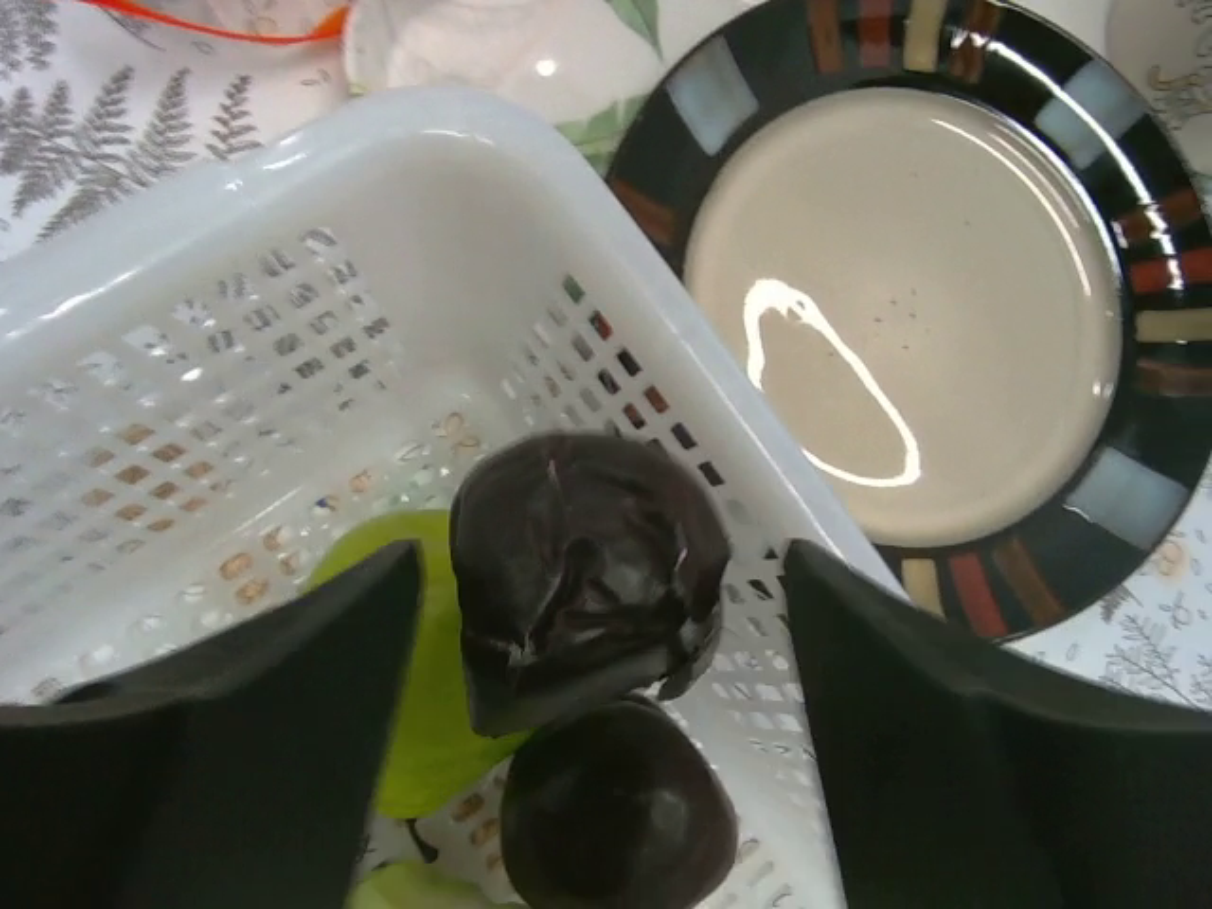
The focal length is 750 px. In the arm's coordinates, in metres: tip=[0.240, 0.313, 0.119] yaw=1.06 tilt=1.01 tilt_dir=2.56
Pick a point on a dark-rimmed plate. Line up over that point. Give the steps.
Dark-rimmed plate: at (1019, 578)
Going straight down, the gripper lands at: (599, 558)
Error right in the image ≈ 0.148 m
Error up in the image ≈ -0.006 m
Image right, in the arm's axes = (cos(yaw), sin(yaw)) = (cos(1.06), sin(1.06)) = (0.489, 0.872)
Image up, in the arm's axes = (-sin(yaw), cos(yaw)) = (-0.872, 0.489)
Move = error right × image right + error up × image up = 0.148 × (0.489, 0.872) + (-0.006) × (-0.872, 0.489) = (0.078, 0.126) m
Goal = tip + move = (0.240, 0.313) + (0.078, 0.126) = (0.318, 0.439) m
Distance to move = √(0.078² + 0.126²) = 0.148 m
Lined up before moving (within 0.02 m)? 0.148 ≥ 0.02, so no
